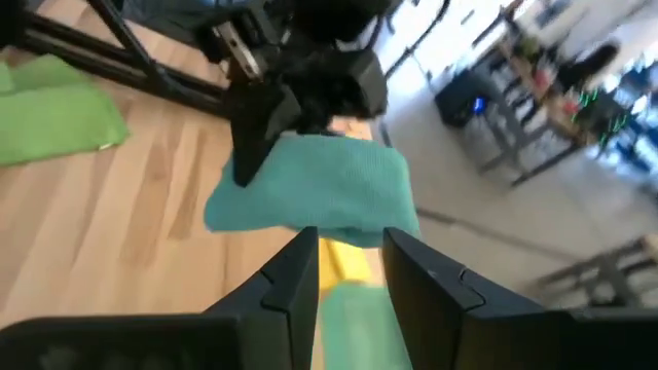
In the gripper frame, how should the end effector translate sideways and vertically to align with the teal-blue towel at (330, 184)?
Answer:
Left 0.9 cm, down 2.1 cm.
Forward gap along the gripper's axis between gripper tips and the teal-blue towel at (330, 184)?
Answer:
10.5 cm.
